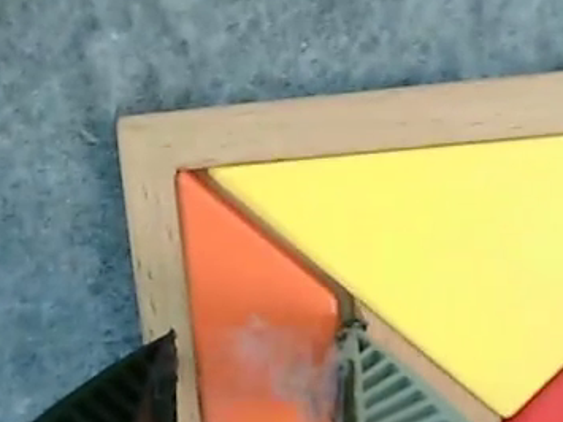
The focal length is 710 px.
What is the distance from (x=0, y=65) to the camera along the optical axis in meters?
0.124

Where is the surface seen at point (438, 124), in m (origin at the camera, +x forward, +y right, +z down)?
(0.121, 0.025, -0.014)

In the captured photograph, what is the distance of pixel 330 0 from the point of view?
0.405 feet

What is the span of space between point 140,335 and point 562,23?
0.092m

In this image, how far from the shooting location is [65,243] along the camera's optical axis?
13.0cm

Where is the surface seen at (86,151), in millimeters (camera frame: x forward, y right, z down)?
(127, -35, -11)

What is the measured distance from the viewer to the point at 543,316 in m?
0.126

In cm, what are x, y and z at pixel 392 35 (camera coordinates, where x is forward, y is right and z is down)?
(12.5, 1.9, -2.9)

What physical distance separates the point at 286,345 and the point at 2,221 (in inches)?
2.24

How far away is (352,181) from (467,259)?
0.078 ft

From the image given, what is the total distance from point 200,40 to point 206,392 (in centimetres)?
6.2

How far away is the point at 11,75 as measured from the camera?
124mm

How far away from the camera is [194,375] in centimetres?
12.8

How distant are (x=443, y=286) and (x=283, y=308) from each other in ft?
0.091

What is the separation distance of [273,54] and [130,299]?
5.1 cm

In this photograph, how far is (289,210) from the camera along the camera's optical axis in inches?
4.81

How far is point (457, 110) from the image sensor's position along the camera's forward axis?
120mm

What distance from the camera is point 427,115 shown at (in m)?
0.120
